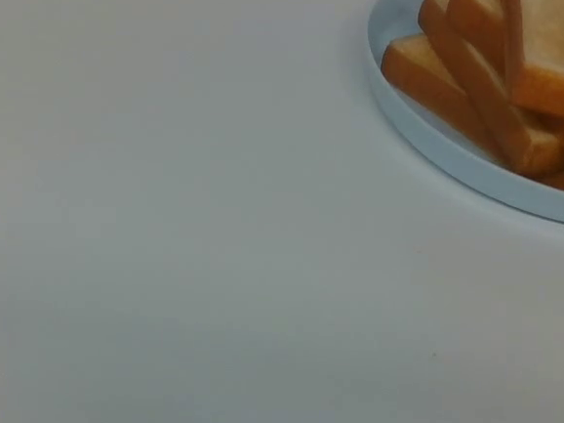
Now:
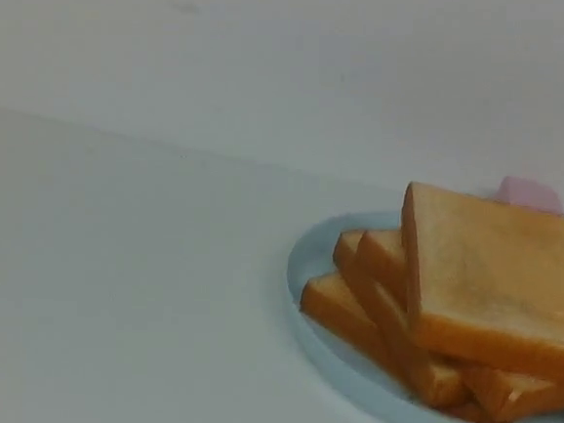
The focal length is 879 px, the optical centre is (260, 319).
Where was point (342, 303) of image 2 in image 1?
[427, 67]
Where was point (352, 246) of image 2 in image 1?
[442, 4]
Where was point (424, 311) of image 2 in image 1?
[528, 63]
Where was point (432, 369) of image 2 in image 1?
[528, 133]
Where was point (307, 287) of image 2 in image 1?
[389, 49]
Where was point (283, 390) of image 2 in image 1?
[363, 157]
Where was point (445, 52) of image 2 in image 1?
out of view
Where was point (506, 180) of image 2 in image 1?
out of view
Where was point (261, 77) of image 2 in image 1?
out of view
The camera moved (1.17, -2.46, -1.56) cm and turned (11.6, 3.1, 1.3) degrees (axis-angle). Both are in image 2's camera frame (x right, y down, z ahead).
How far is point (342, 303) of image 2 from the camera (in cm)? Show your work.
In image 1: (427, 67)
Lens distortion: small
Corrected for the turn = (427, 67) rotated by (-11.6, -3.1, -1.3) degrees = (369, 250)
Parallax in y = 250 − 303 = -53 px
Pixels from centre = 250 − 319 = -69 px
Depth = (focal length × move down − pixels from centre × move ahead) ÷ parallax = (879 × (-2.46) − (-69) × (-1.56)) ÷ (-53) = (-2162.34 − 107.64) ÷ (-53) = -2269.98 ÷ (-53) = 42.8 cm
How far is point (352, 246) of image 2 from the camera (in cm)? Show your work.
In image 1: (442, 4)
Lens distortion: small
Corrected for the turn = (442, 4) rotated by (-11.6, -3.1, -1.3) degrees = (380, 192)
Parallax in y = 192 − 246 = -54 px
Pixels from centre = 192 − 319 = -127 px
Depth = (focal length × move down − pixels from centre × move ahead) ÷ parallax = (879 × (-2.46) − (-127) × (-1.56)) ÷ (-54) = (-2162.34 − 198.12) ÷ (-54) = -2360.46 ÷ (-54) = 43.7 cm
